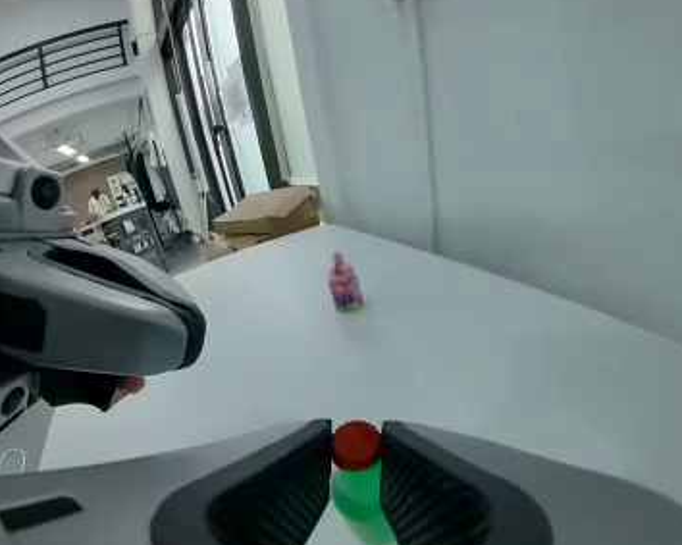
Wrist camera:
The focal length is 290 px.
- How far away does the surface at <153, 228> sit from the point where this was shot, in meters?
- 3.17 metres
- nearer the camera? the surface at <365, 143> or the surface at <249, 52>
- the surface at <365, 143>
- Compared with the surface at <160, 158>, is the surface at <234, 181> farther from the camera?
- no
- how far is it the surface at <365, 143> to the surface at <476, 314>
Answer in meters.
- 0.49 metres
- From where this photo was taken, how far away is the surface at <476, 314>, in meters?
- 0.31 metres
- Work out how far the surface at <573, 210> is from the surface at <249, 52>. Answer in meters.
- 1.79 metres
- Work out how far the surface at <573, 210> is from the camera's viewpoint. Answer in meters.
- 0.35 metres
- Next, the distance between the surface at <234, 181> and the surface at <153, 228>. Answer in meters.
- 1.60 metres
